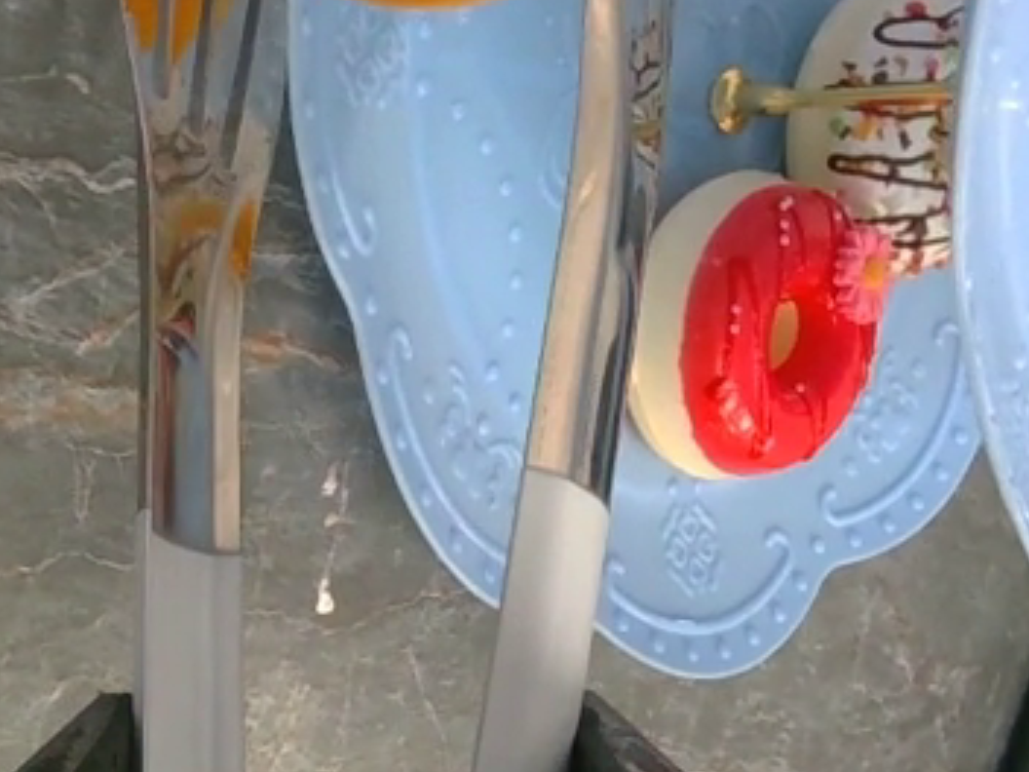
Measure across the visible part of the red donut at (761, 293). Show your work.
Physical span ≈ 6.4 cm
Edge pixels: (726, 475), (785, 180)
Apparent span = sqrt((785 - 726)^2 + (475 - 180)^2) = 301 px
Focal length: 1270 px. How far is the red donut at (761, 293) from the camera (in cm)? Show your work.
Distance from the camera = focal length * physical span / apparent span = 1270 * 6.4 / 301 = 27.0 cm
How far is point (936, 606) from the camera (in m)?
0.410
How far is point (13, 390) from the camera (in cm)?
21.4
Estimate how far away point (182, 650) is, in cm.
12.0
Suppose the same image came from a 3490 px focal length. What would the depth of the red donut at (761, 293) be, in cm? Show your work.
Distance from the camera = focal length * physical span / apparent span = 3490 * 6.4 / 301 = 74.2 cm
